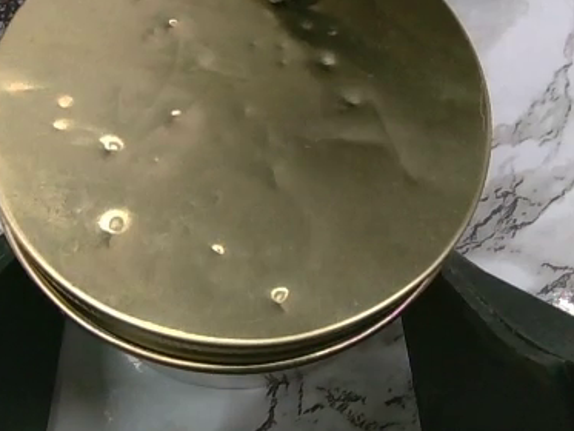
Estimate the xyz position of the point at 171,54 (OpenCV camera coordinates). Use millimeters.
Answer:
(-19, -26, 97)

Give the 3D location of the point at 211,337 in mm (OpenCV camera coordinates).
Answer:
(-10, 16, 82)

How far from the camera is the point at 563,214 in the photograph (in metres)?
0.170

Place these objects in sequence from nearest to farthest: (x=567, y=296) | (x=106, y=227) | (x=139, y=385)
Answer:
(x=106, y=227) → (x=139, y=385) → (x=567, y=296)

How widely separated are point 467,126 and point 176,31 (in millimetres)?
50

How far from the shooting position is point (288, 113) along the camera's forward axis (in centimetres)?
9.5

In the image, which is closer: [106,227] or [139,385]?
[106,227]

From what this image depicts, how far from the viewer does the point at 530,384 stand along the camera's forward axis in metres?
0.075

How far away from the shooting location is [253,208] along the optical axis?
0.089 m

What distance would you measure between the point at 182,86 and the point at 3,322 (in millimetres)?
49

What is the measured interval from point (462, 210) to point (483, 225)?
0.078m

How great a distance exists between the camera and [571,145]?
17.8 centimetres

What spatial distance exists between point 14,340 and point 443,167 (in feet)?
0.250

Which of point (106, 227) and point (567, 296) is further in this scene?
point (567, 296)

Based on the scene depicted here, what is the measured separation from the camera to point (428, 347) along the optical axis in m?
0.121

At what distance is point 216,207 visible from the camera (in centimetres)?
8.9

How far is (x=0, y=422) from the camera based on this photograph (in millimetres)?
96

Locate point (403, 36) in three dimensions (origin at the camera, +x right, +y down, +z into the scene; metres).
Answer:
(0.020, -0.031, 0.102)

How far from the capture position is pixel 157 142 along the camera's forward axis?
91 mm

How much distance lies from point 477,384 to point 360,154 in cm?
3.9

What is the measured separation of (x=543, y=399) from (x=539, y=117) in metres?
0.130

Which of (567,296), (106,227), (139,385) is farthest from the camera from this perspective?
(567,296)

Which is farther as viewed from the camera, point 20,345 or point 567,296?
point 567,296
